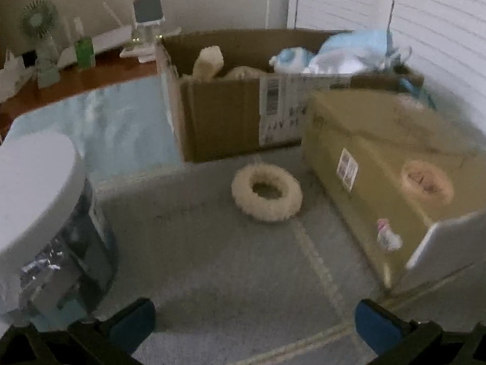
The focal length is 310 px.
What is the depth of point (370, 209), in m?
0.155
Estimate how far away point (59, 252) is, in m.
0.115
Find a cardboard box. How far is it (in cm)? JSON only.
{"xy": [425, 205], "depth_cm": 11.9}
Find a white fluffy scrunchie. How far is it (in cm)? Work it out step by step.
Position in the image: (280, 209)
Edge pixels: (232, 192), (301, 192)
Size in the image = 301 - 232 = 69 px
Actual size ~ 4.4 cm
Distance = focal length * actual size / size in the image = 310 * 4.4 / 69 = 19.8 cm
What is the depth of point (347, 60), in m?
0.216
